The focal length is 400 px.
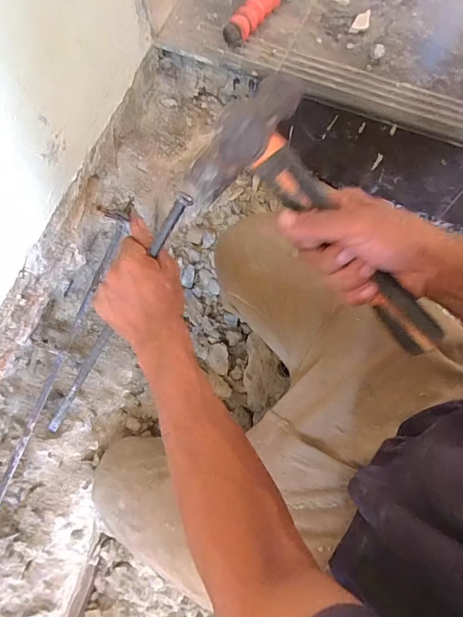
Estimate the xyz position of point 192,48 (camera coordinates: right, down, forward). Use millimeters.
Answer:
(-55, -367, 570)

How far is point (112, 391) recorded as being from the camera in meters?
0.63

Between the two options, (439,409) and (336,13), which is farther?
(336,13)

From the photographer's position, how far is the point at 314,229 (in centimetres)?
31.6

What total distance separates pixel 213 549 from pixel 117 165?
0.52m

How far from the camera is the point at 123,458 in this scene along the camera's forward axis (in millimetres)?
567

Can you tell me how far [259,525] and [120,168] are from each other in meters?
0.52

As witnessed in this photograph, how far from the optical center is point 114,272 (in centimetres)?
39.3

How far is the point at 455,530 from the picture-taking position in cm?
22.3

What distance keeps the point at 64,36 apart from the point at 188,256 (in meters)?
0.33

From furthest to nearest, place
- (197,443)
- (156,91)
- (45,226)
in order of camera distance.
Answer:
(156,91) → (45,226) → (197,443)

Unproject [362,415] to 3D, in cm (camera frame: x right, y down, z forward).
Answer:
(14.5, 11.9, 44.8)

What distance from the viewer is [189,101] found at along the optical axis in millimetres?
626

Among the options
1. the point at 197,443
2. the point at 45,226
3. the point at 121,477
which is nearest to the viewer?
the point at 197,443

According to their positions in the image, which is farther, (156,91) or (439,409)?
(156,91)

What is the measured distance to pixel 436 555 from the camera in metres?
0.23

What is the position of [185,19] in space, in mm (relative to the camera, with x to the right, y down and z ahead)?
(-67, -416, 581)

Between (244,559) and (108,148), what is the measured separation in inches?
20.26

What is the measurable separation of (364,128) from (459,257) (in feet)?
1.04

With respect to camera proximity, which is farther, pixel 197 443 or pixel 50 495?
pixel 50 495

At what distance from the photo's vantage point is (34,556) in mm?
585

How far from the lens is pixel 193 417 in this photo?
0.34m

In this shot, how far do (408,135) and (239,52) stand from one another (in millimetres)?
259
